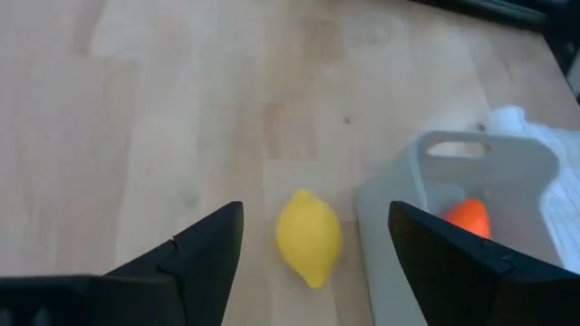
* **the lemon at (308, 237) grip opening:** 4.8 centimetres
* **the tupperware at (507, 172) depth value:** 23.8 centimetres
